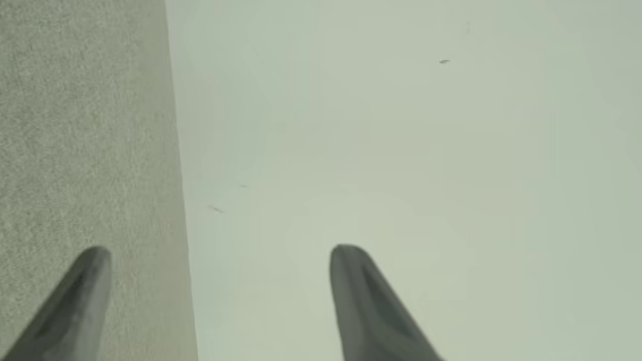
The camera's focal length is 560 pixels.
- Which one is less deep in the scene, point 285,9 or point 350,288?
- point 350,288
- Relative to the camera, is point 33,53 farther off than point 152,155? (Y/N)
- N
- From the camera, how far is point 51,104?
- 20 centimeters
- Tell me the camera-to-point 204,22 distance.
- 57 centimeters
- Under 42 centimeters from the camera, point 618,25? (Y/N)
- N
